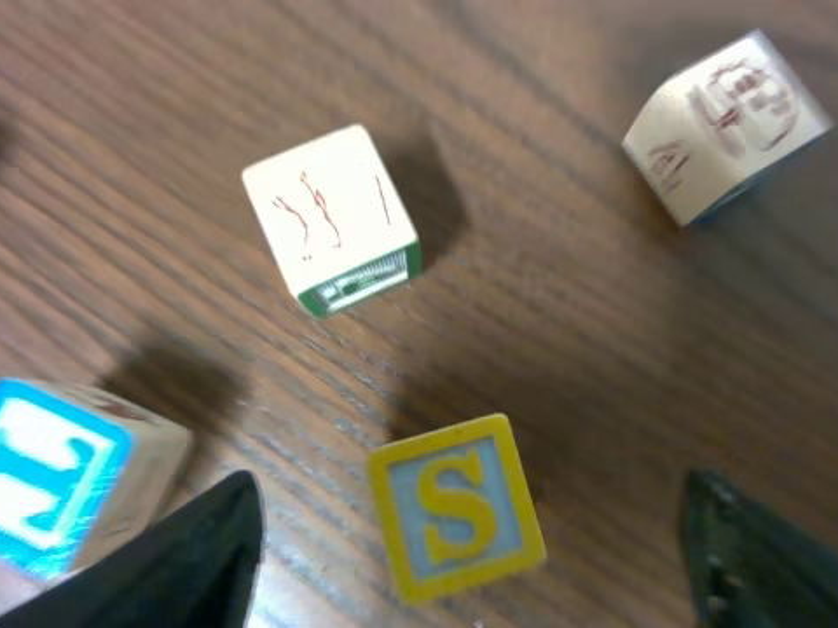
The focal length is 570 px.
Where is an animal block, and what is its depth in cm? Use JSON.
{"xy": [732, 114], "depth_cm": 13.3}
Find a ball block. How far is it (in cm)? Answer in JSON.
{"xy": [65, 461], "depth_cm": 10.9}
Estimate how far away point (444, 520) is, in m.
0.111
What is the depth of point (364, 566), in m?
0.136
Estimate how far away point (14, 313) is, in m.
0.144
